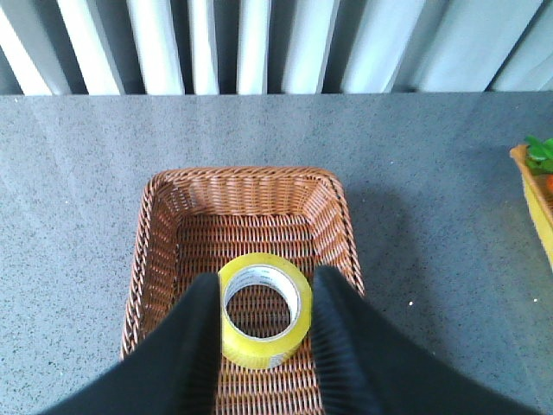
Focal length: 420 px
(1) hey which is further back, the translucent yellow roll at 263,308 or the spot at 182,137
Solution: The spot at 182,137
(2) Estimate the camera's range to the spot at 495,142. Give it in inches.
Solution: 26.8 inches
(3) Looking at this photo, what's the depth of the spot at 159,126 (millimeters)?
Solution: 650 millimeters
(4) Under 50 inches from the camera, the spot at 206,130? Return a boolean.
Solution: True
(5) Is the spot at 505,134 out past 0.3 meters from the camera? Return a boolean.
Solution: True
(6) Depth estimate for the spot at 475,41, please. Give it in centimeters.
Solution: 66.4 centimeters
